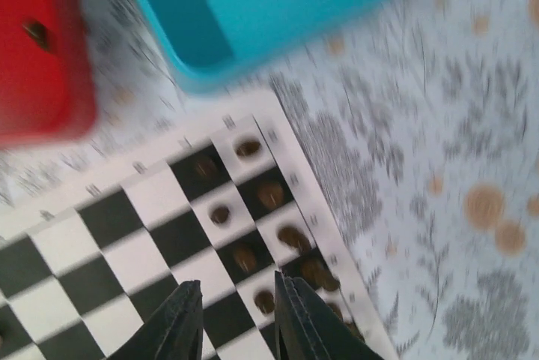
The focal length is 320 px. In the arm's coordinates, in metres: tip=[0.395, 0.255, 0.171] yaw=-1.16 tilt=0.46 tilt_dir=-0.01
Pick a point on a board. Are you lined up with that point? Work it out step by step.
Board: pixel (79, 259)
Going straight down, the gripper lands at: (208, 223)
Gap right in the image ≈ -0.095 m
Gap up in the image ≈ -0.024 m
Image right, in the arm's axes = (cos(yaw), sin(yaw)) = (cos(-1.16), sin(-1.16)) = (0.399, -0.917)
Image up, in the arm's axes = (-sin(yaw), cos(yaw)) = (0.917, 0.399)
Move = gap right × image right + gap up × image up = -0.095 × (0.399, -0.917) + (-0.024) × (0.917, 0.399) = (-0.060, 0.078) m
Goal = tip + move = (0.395, 0.255) + (-0.060, 0.078) = (0.335, 0.333) m
Length of the move = √((-0.060)² + 0.078²) = 0.098 m
Lined up (within 0.02 m)? 0.098 ≥ 0.02, so no
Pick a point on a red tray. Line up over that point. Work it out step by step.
Red tray: pixel (7, 88)
Going straight down, the gripper lands at: (208, 223)
Gap right in the image ≈ -0.138 m
Gap up in the image ≈ 0.098 m
Image right, in the arm's axes = (cos(yaw), sin(yaw)) = (cos(-1.16), sin(-1.16)) = (0.399, -0.917)
Image up, in the arm's axes = (-sin(yaw), cos(yaw)) = (0.917, 0.399)
Move = gap right × image right + gap up × image up = -0.138 × (0.399, -0.917) + 0.098 × (0.917, 0.399) = (0.035, 0.166) m
Goal = tip + move = (0.395, 0.255) + (0.035, 0.166) = (0.430, 0.421) m
Length of the move = √(0.035² + 0.166²) = 0.170 m
Lined up before the move (within 0.02 m)? 0.170 ≥ 0.02, so no
